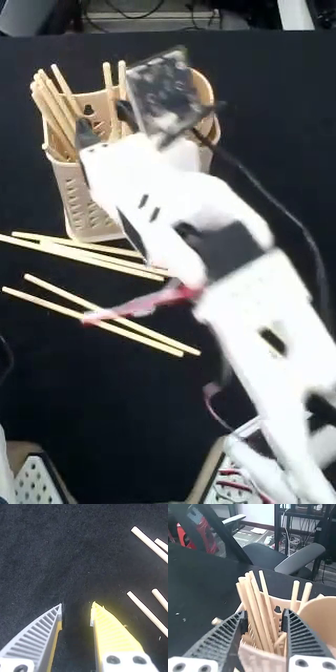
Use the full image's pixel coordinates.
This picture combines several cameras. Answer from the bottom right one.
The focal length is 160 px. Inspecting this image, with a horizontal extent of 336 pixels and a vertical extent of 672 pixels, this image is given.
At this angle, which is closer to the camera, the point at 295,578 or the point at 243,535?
the point at 295,578

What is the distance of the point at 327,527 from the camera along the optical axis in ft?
3.517

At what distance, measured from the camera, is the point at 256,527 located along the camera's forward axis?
217.9 cm

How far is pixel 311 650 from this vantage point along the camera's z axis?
8.3 cm

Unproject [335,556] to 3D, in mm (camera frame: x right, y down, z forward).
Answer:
(844, -315, 1574)

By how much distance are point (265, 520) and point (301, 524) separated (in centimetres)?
53.1

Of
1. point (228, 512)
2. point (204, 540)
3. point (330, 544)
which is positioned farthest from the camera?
point (228, 512)

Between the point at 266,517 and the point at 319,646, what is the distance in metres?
2.157

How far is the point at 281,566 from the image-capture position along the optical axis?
57.6cm

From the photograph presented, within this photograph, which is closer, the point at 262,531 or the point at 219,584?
the point at 219,584

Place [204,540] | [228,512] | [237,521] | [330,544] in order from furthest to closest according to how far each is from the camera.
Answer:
[228,512]
[330,544]
[237,521]
[204,540]

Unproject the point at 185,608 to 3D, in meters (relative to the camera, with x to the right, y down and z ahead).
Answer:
(-0.168, 0.053, 0.411)

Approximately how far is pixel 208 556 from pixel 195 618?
0.817ft

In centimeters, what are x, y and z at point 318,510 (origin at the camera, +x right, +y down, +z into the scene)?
(44.1, -51.3, 103.4)

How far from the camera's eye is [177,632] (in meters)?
0.358

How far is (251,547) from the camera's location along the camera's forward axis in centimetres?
98.9

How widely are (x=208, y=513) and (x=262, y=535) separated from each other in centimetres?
174.1

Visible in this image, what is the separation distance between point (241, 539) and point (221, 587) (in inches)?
65.57

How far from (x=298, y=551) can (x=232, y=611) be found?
387 mm

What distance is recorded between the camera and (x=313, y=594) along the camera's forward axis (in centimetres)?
38.7

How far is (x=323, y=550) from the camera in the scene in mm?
616

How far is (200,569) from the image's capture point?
0.514 meters

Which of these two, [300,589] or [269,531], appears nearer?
[300,589]
